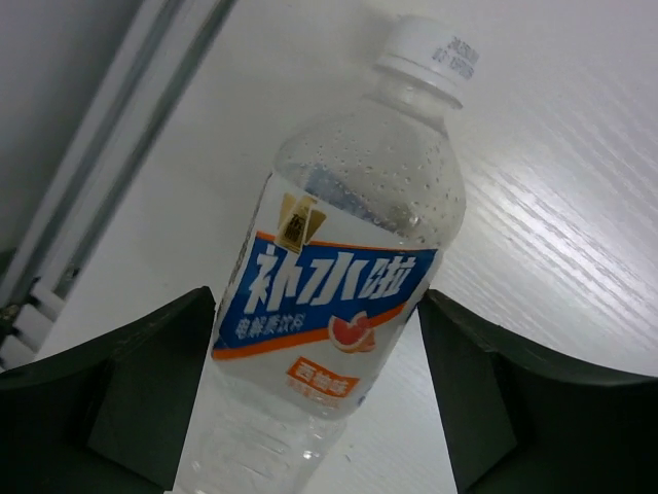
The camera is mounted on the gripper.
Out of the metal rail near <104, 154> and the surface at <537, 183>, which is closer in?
The surface at <537, 183>.
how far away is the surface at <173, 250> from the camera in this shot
19.9 cm.
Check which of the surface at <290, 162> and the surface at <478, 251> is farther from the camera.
The surface at <478, 251>.
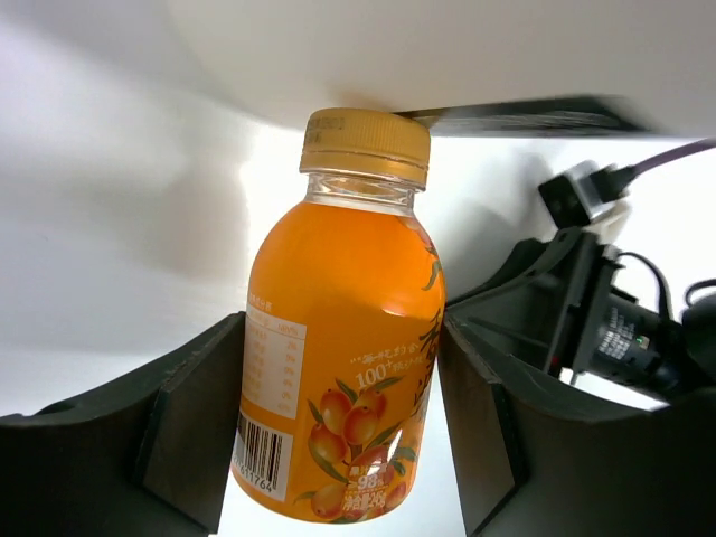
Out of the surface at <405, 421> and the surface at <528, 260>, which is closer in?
The surface at <405, 421>.
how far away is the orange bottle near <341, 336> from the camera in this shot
10.7 cm.
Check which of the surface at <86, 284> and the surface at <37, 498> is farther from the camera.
The surface at <86, 284>.
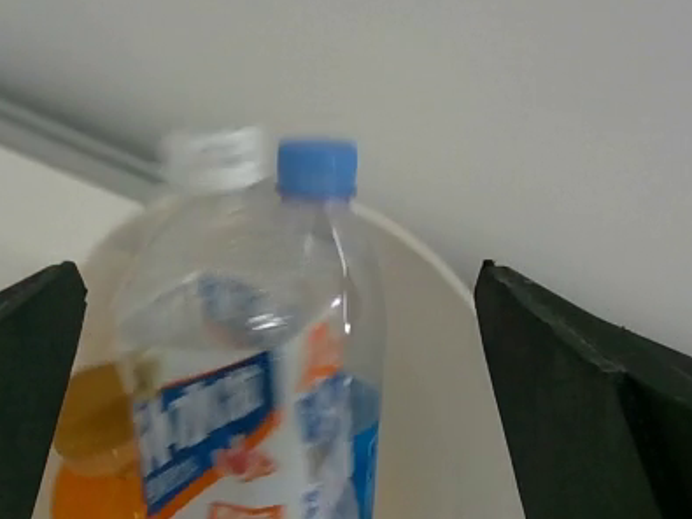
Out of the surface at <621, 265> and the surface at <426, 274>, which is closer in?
The surface at <426, 274>.
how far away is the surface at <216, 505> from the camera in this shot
24.0 cm.
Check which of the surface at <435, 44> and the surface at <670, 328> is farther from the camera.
The surface at <670, 328>.
